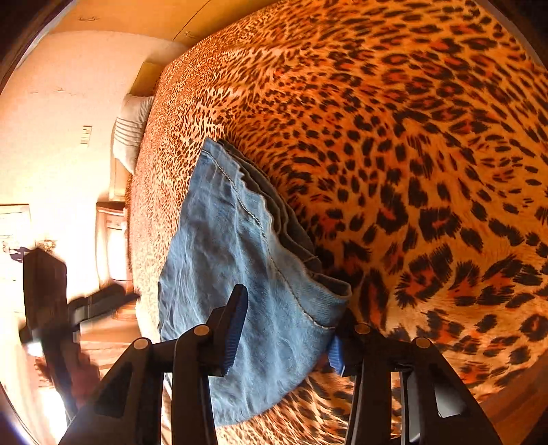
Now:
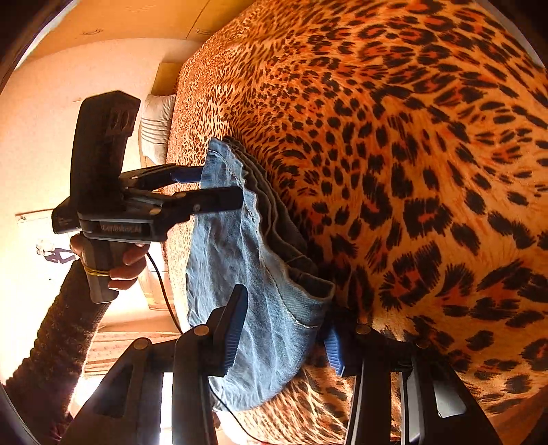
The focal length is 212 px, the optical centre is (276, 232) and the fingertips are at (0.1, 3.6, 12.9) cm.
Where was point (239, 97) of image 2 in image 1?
[238, 101]
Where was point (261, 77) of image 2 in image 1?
[267, 83]
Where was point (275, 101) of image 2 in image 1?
[285, 108]
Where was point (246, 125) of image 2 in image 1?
[245, 129]
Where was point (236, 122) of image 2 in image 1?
[234, 126]
